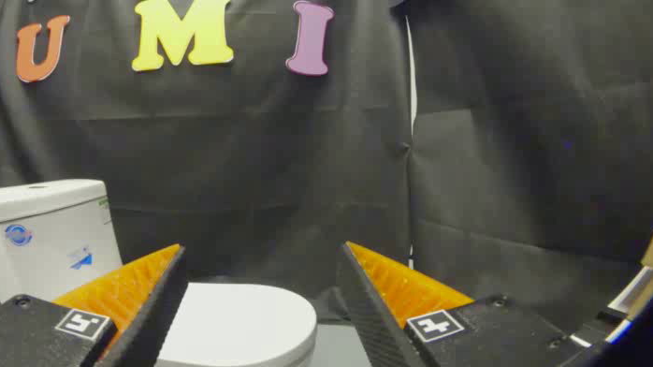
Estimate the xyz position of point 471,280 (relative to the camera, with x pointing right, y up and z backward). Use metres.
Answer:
(0.393, -0.310, -0.696)

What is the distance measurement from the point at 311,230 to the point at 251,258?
0.884 ft

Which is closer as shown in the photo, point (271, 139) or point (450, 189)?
point (450, 189)

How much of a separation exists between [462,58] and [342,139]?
518 mm

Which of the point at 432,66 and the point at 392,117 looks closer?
the point at 432,66

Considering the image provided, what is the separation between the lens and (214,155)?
1.000m

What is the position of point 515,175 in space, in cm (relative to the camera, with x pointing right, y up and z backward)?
(43.3, -0.4, -58.7)

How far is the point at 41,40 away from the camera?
0.693 meters

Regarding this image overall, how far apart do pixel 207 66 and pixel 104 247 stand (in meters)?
0.746

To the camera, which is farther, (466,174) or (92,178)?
(92,178)

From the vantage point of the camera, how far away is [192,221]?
104.9 centimetres

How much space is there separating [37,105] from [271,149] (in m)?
1.038

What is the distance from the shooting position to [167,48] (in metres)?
0.847

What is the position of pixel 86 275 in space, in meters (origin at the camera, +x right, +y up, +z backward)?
(-0.489, -0.265, -0.468)

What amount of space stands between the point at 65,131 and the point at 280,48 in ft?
3.089

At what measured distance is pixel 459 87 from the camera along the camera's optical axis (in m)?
0.714

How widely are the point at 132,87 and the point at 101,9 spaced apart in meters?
0.454

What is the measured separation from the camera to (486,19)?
0.540 meters

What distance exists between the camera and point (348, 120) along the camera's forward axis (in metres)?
1.023

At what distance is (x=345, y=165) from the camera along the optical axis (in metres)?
1.064

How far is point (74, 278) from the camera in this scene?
423 millimetres
